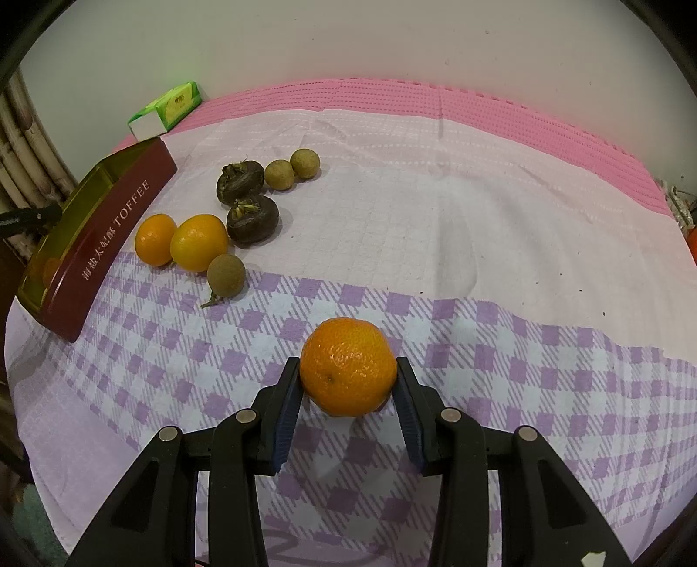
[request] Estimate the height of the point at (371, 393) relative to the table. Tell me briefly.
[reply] Its height is 2.7 cm.
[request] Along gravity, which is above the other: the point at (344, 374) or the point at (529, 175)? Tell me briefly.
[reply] The point at (344, 374) is higher.
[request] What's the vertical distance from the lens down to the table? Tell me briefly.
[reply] It's 13.0 cm up.
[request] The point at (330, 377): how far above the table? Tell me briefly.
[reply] Its height is 3.1 cm.
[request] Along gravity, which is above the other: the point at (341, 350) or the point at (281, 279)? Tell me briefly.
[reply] It's the point at (341, 350).
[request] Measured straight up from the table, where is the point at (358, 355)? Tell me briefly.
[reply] Its height is 3.3 cm.
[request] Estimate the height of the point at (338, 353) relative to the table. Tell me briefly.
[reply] It's 3.4 cm up.
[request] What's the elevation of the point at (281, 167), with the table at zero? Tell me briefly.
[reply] It's 1.8 cm up.
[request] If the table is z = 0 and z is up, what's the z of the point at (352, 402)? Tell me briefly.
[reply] It's 2.6 cm up.
